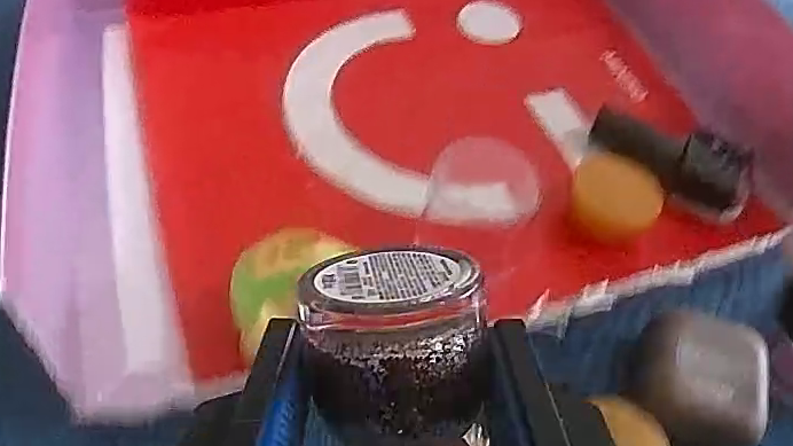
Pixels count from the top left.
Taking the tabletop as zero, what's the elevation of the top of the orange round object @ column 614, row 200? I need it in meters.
0.016m.

